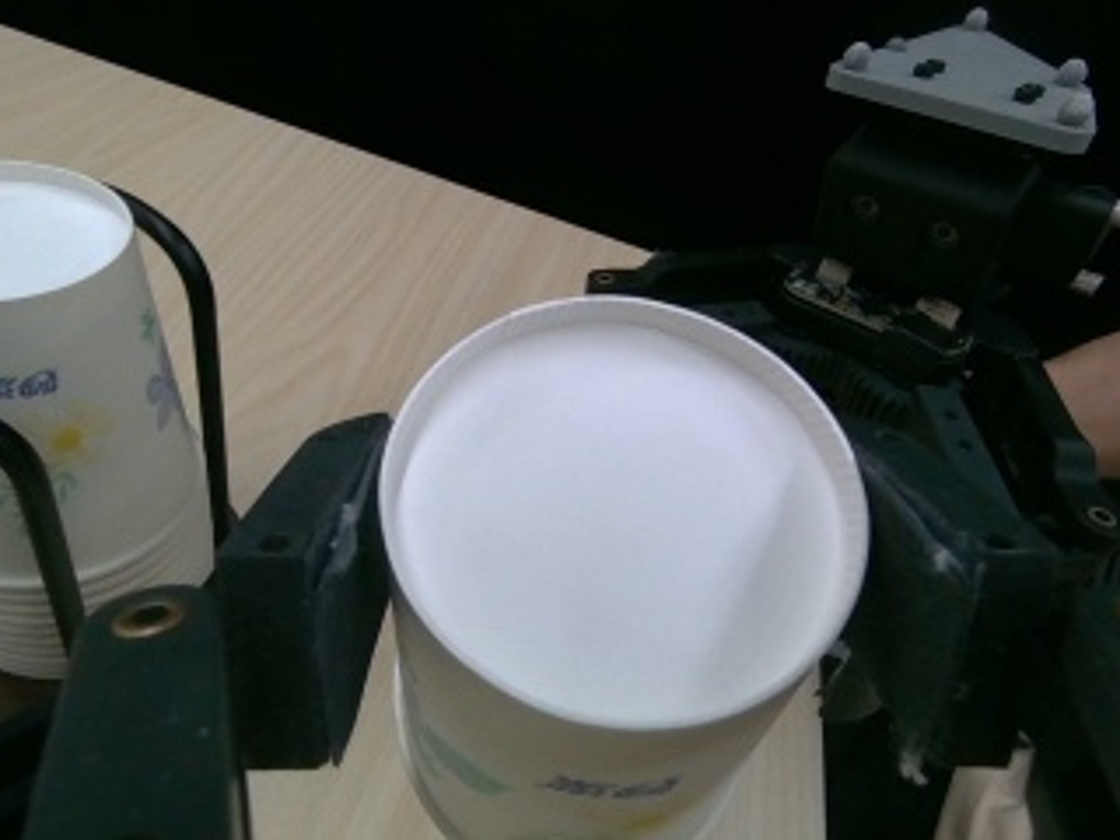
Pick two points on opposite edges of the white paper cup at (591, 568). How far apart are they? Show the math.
Physical span ≈ 4.8 cm
Edges: (393, 568), (862, 568)
Span in the image = 862 - 393 = 469 px
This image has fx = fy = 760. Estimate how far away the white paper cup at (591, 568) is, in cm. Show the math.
Distance from the camera = focal length * physical span / span in the image = 760 * 4.8 / 469 = 7.8 cm
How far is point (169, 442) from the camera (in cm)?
19.6
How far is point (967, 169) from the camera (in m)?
0.171
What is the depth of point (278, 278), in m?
0.393
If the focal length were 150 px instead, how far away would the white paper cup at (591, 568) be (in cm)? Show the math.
Distance from the camera = focal length * physical span / span in the image = 150 * 4.8 / 469 = 1.5 cm
